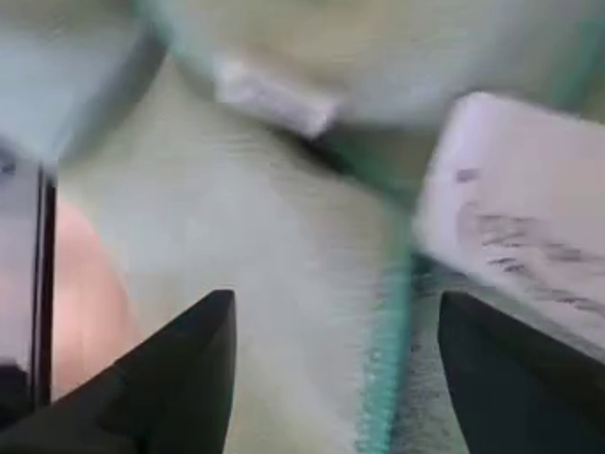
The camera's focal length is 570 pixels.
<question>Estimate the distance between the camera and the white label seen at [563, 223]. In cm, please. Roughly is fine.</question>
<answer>11</answer>
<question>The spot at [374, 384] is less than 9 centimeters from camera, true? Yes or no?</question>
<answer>no</answer>
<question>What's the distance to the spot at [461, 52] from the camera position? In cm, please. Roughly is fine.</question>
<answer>12</answer>
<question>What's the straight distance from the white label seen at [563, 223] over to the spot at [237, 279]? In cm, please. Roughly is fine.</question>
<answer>8</answer>
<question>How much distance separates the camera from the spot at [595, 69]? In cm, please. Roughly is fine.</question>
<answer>12</answer>
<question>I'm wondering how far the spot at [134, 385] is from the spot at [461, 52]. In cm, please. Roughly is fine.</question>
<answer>9</answer>
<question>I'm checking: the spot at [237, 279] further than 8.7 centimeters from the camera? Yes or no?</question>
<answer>yes</answer>
